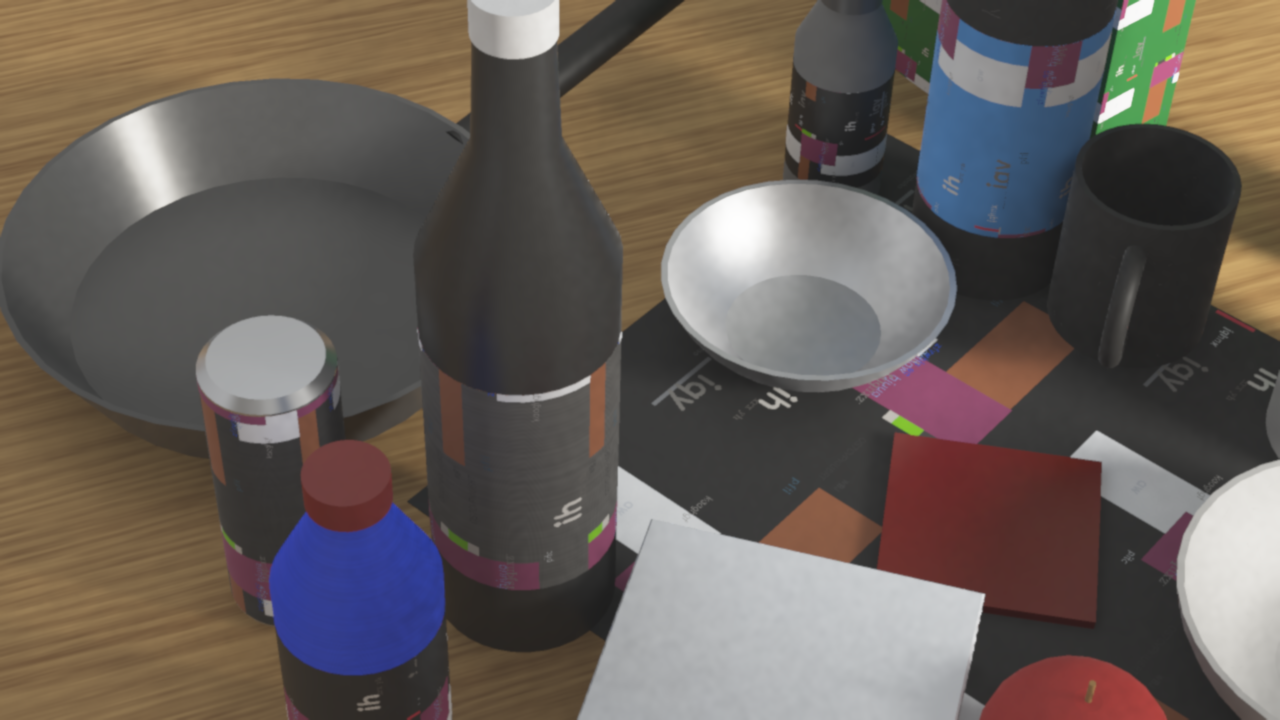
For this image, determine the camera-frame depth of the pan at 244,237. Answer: approx. 1097 mm
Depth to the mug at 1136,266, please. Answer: approx. 990 mm
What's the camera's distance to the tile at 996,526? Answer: approx. 975 mm
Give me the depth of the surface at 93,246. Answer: approx. 1083 mm
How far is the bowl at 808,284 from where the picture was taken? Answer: approx. 1081 mm
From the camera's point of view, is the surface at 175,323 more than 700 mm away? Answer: yes
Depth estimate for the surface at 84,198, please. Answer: approx. 1082 mm
